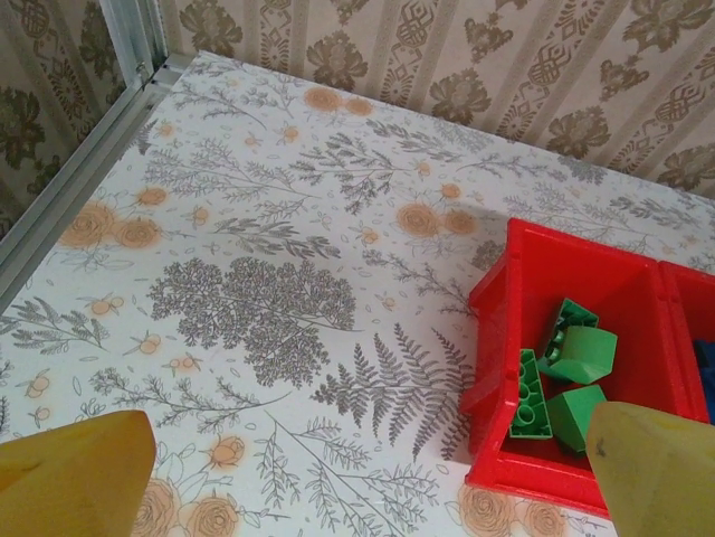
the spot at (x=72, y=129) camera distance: 17 inches.
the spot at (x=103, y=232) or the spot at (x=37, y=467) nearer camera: The spot at (x=37, y=467).
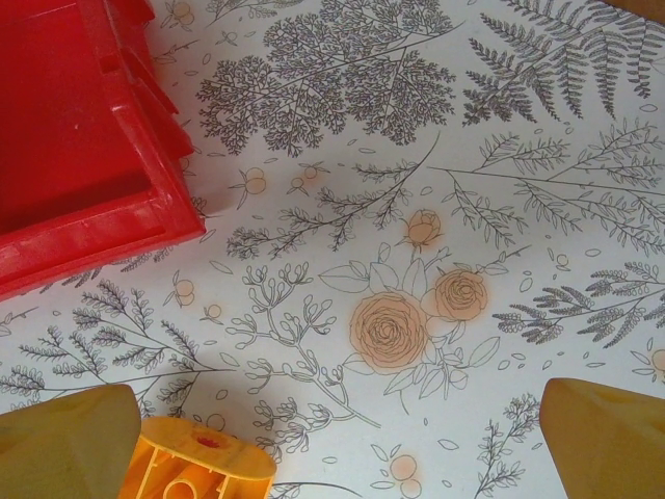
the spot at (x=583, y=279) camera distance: 8 inches.
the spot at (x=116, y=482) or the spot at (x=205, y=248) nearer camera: The spot at (x=116, y=482).
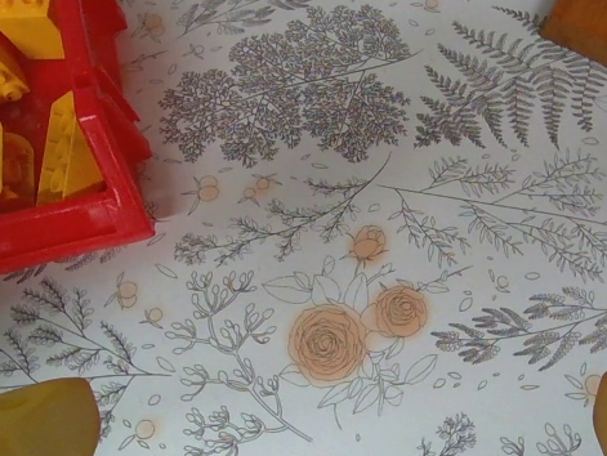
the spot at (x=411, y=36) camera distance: 12 inches.
